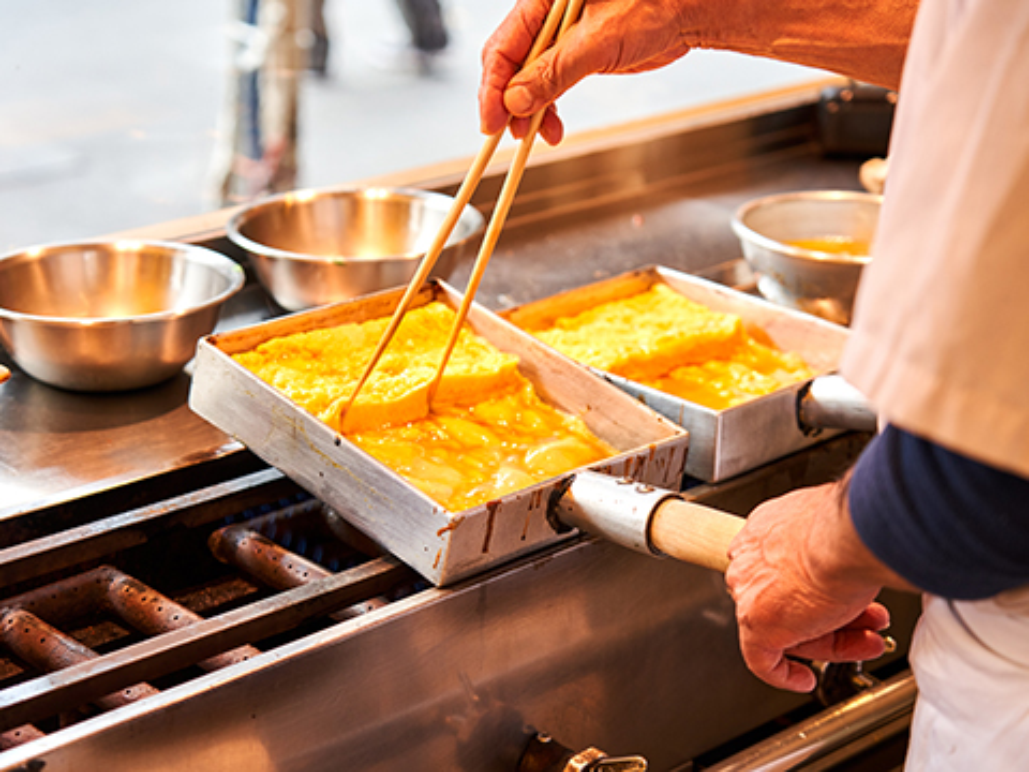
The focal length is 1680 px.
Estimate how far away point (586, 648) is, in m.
0.926
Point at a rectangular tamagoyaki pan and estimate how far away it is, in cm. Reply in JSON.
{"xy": [386, 487], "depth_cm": 84.8}
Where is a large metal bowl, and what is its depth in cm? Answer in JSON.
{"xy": [348, 241], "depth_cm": 121.9}
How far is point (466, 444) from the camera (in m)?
0.933
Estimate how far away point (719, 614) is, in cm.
100.0
